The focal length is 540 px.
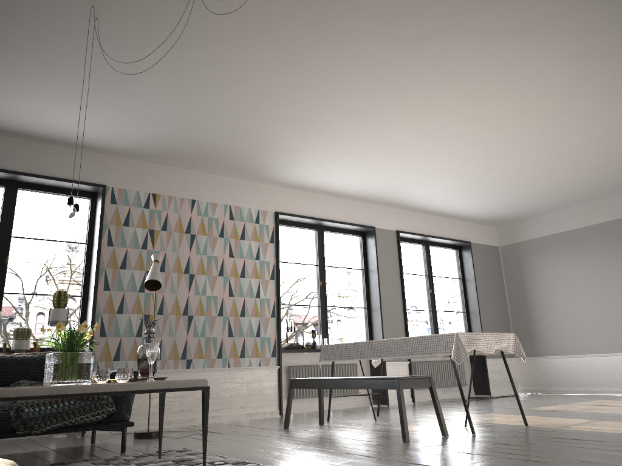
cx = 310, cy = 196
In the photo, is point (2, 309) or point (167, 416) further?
point (2, 309)

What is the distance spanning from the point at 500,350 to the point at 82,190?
15.6 feet

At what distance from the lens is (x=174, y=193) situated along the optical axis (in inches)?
260

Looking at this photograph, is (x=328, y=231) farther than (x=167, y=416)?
Yes

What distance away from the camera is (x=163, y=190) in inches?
257

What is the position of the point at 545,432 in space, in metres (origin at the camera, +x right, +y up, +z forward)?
(1.82, -1.84, 4.17)

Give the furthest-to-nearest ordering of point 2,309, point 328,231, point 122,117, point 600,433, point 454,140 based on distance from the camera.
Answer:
point 2,309, point 328,231, point 454,140, point 122,117, point 600,433

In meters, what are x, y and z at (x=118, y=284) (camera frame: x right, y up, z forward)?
(-2.12, -0.97, 5.92)

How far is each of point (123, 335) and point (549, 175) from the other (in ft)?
19.4

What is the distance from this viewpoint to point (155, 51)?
14.0 ft

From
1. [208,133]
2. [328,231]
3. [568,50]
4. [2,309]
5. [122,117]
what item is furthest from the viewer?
[2,309]

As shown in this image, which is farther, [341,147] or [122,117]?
[341,147]

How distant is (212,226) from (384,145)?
237 cm

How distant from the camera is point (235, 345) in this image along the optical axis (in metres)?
6.53

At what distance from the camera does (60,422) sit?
12.1ft

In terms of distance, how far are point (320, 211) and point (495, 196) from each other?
2804mm

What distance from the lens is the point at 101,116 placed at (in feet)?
17.4

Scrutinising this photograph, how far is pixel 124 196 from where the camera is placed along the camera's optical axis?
623 cm

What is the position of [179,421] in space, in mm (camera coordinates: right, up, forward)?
(-1439, -2466, 5882)

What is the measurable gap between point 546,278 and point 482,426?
5.33 metres

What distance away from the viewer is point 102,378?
10.9ft

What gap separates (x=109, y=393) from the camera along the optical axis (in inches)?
112

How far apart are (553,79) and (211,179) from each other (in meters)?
4.15
